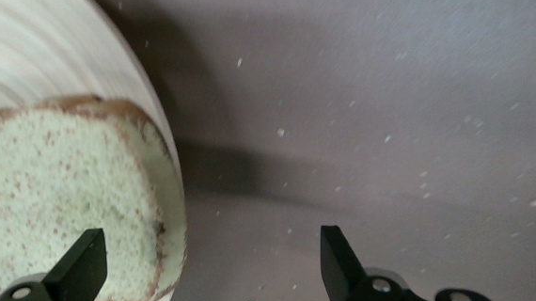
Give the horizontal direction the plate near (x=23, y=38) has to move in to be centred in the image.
right

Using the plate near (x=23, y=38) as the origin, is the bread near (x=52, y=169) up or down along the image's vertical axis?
down

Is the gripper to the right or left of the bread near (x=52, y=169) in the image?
right

